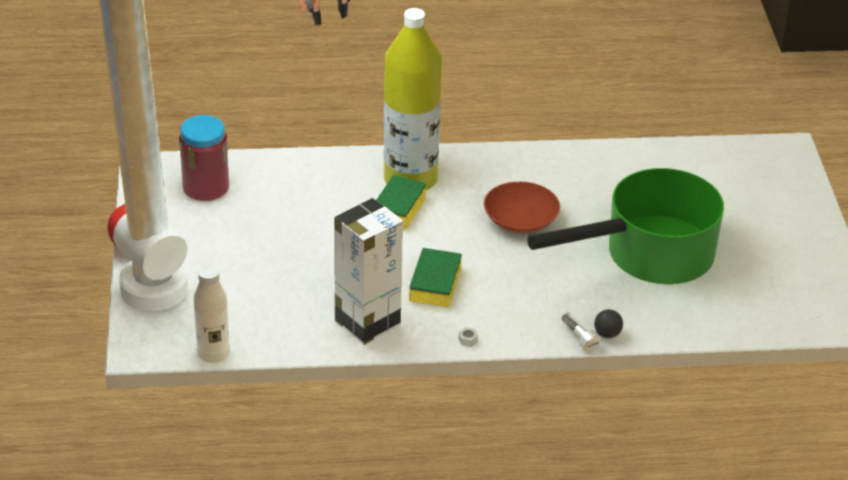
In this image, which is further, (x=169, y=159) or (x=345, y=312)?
(x=169, y=159)

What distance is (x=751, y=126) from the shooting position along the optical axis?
4.784 m

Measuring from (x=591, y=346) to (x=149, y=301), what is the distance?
2.134 ft

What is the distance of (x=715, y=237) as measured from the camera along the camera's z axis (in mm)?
2936

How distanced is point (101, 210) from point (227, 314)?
5.852 feet

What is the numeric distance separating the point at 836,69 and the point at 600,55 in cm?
60.6

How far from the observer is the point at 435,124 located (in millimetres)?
3043

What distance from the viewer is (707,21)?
16.885ft

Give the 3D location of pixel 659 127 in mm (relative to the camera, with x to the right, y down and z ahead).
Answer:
(579, -277, 4772)

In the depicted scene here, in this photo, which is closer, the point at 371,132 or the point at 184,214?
the point at 184,214

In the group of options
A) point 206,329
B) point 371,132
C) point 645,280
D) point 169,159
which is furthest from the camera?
point 371,132

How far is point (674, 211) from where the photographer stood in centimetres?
305.9

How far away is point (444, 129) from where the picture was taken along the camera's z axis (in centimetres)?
474.5

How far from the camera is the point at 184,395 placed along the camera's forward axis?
400.6cm

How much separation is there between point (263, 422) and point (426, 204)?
1021 millimetres

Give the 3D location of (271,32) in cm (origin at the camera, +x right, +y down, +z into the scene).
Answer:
(-39.7, -54.1, 505.8)

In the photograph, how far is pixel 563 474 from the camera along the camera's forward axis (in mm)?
3857
